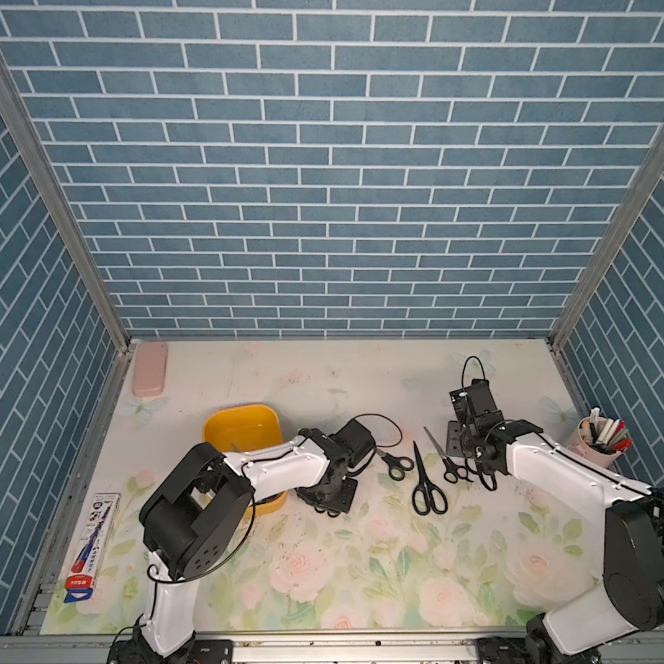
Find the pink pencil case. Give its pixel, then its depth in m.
(149, 370), 1.136 m
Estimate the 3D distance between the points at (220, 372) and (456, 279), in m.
0.634
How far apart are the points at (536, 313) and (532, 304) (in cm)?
3.7
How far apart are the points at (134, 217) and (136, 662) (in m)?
0.857
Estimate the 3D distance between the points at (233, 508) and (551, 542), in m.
0.697
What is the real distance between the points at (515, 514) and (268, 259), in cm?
77.7
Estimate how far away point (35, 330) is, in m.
0.901
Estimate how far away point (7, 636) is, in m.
0.817
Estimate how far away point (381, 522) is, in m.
0.916
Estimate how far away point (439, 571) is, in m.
0.855
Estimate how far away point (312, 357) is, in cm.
121.5
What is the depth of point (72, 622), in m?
0.800
